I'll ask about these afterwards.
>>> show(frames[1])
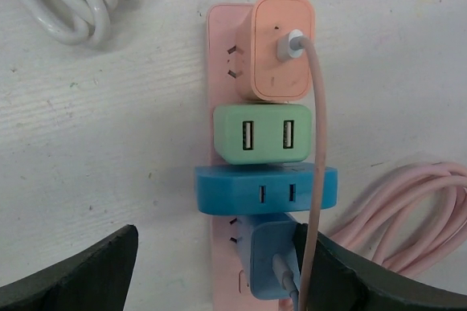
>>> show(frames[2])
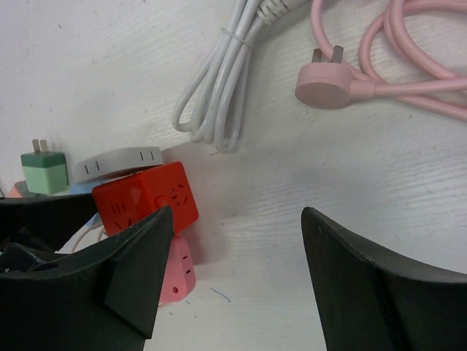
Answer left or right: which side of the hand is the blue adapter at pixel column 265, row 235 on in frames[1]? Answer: right
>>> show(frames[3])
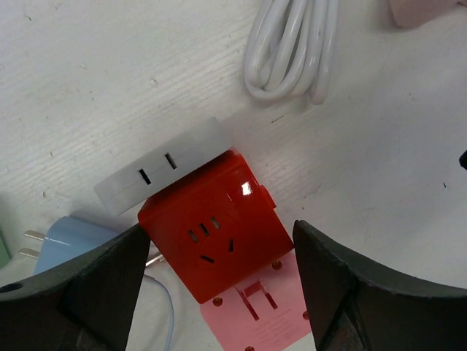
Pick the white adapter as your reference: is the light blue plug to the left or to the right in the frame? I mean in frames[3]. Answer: left
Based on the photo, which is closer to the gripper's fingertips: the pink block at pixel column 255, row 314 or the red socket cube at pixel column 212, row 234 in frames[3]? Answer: red socket cube
